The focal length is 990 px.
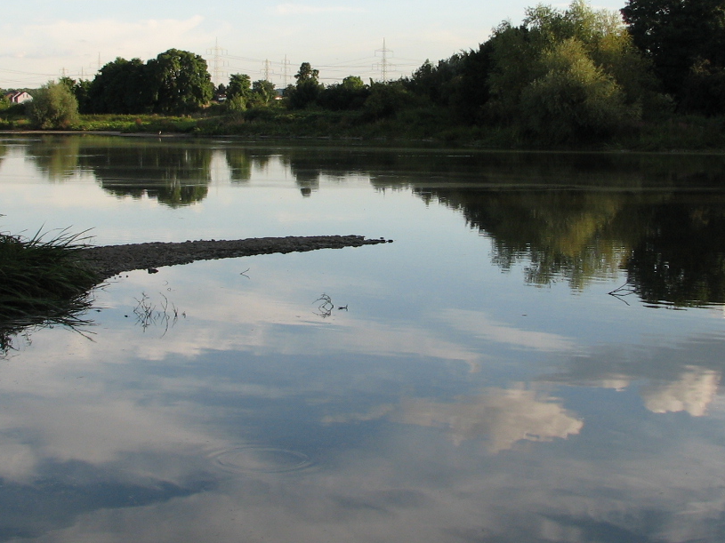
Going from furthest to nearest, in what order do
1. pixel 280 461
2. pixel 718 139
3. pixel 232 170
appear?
1. pixel 718 139
2. pixel 232 170
3. pixel 280 461

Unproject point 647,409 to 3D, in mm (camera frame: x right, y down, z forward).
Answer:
(2528, 1209, 8981)

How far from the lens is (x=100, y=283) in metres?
15.0

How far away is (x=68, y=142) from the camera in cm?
7413

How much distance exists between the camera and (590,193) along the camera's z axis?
32017 millimetres

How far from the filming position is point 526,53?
71.2 meters

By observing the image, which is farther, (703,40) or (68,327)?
(703,40)

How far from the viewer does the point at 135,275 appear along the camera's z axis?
15.8 metres

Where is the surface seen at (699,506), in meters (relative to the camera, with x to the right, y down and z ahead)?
(2.26, 1.56, 6.84)

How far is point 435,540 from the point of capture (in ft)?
20.5

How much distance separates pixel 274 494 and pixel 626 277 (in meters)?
10.4

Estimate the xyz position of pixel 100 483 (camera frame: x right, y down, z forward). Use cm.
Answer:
(-182, 147, 711)

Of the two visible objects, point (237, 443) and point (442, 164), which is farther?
point (442, 164)

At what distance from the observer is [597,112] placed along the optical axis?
62.2 meters

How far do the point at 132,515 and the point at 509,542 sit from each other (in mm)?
2392

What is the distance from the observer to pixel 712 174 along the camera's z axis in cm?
4097

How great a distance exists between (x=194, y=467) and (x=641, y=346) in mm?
5951

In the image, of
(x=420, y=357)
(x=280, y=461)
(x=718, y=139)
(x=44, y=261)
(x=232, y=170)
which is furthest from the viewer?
(x=718, y=139)

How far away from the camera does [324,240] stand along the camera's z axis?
64.1ft

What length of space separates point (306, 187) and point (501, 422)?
26315mm

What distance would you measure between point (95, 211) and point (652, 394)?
18632 mm

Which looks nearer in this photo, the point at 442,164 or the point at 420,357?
the point at 420,357

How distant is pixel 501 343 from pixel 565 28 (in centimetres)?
6333
